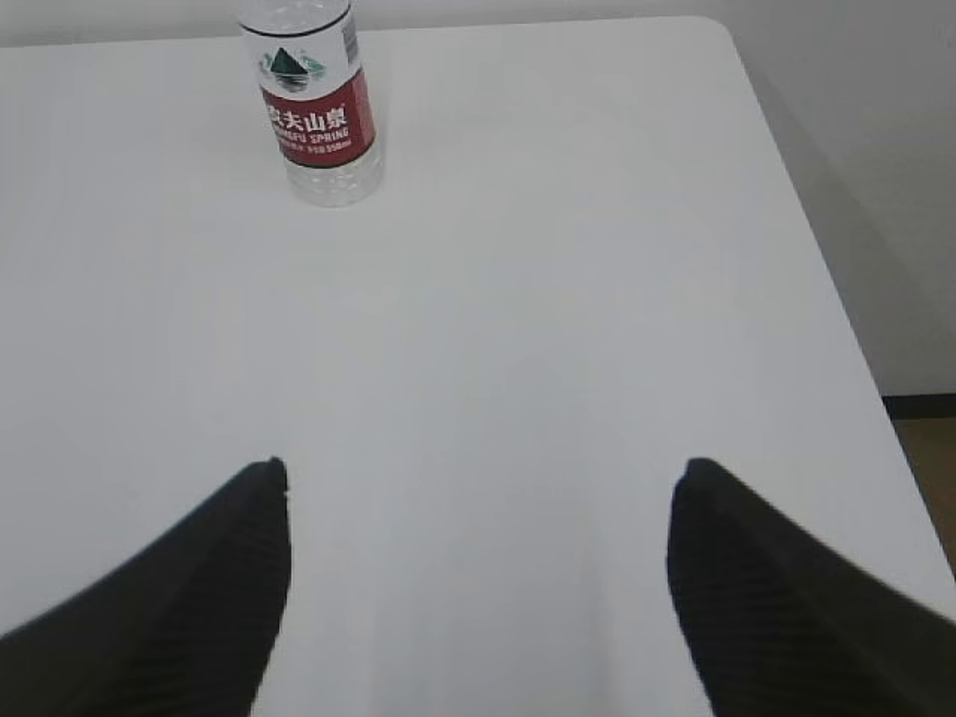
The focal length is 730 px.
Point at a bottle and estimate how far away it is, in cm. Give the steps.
Position in the image: (300, 41)
Edges: (266, 108), (364, 88)
Size in pixels = √((364 − 266)² + (108 − 88)²) = 100 px
Real size ≈ 5.9 cm
Distance = focal length × real size ÷ size in pixels = 730 × 5.9 ÷ 100 = 43.1 cm
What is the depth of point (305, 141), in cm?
44.5
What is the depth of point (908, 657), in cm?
6.8
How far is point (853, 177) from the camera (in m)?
0.775
